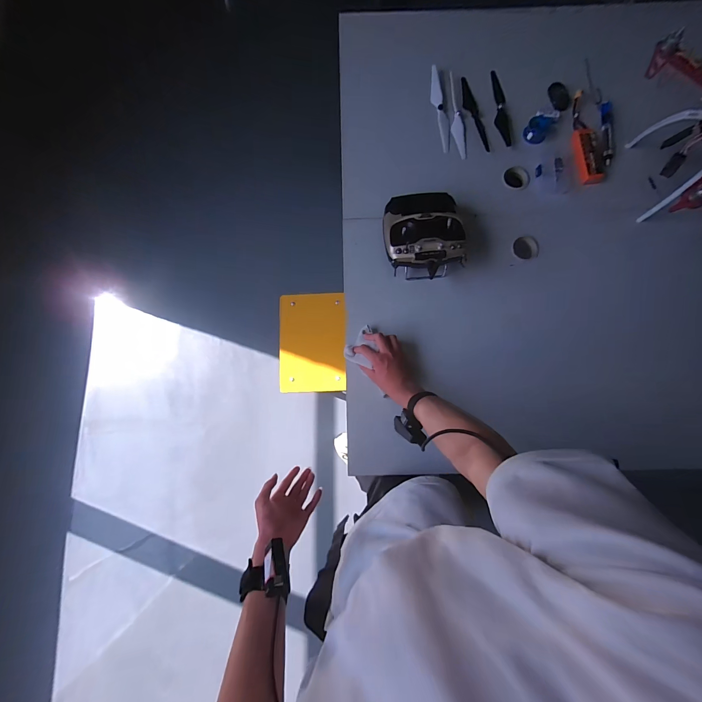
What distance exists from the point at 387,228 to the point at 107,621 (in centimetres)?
191.5

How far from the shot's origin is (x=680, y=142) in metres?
0.700

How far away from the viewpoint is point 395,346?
701 mm

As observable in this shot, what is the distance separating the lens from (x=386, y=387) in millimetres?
681

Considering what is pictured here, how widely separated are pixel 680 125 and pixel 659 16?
0.236m

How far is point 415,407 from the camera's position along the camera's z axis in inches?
22.39

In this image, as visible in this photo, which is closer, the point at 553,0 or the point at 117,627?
the point at 553,0

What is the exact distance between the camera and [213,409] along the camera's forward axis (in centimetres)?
152.0

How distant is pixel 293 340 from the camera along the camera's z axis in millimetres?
1131

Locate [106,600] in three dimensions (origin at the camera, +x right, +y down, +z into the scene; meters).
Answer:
(-1.047, 1.066, 1.391)

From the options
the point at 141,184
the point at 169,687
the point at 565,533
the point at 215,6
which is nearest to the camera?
the point at 565,533

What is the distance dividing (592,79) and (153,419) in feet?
6.332

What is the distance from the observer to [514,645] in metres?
0.196

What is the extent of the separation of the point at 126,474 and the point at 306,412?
85.7 centimetres

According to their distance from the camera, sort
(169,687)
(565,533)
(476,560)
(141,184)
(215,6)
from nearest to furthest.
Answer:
(565,533) → (476,560) → (215,6) → (169,687) → (141,184)

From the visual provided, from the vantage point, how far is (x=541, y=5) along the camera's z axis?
2.564 ft

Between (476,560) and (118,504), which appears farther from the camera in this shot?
(118,504)

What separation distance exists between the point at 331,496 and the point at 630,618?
1351mm

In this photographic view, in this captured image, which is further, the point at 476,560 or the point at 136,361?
the point at 136,361

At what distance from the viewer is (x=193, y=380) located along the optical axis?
59.13 inches

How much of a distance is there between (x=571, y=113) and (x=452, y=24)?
39.8 centimetres

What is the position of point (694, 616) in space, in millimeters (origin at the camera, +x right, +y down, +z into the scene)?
(153, 118, 144)

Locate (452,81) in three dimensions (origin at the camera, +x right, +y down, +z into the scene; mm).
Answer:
(256, -682, 813)
